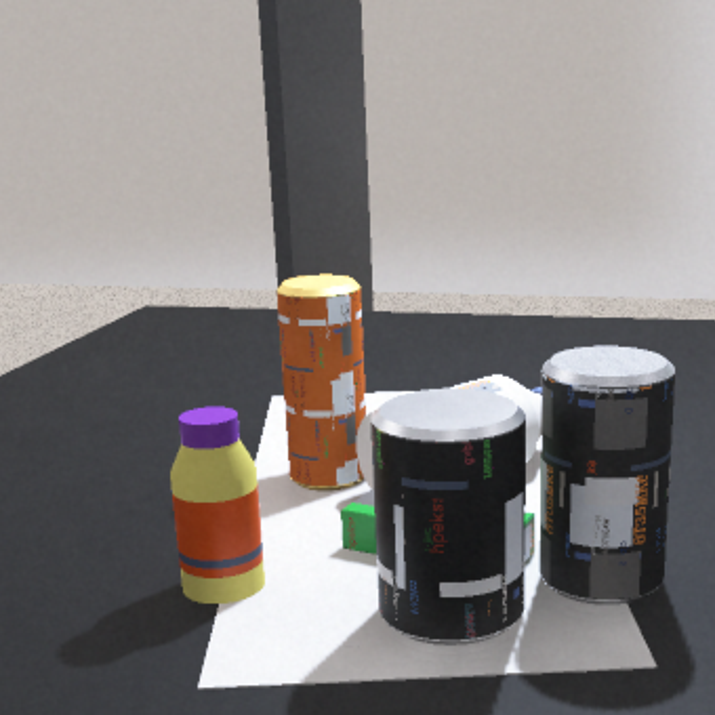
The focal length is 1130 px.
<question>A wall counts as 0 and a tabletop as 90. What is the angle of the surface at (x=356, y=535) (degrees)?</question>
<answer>0</answer>
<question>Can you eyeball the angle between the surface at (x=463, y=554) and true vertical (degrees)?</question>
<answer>0</answer>
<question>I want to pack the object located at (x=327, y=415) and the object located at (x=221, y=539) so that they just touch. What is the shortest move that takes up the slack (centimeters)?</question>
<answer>11.6</answer>
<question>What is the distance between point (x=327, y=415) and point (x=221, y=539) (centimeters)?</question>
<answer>16.1</answer>
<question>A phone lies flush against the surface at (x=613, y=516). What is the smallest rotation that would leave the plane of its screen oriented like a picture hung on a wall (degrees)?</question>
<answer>0</answer>
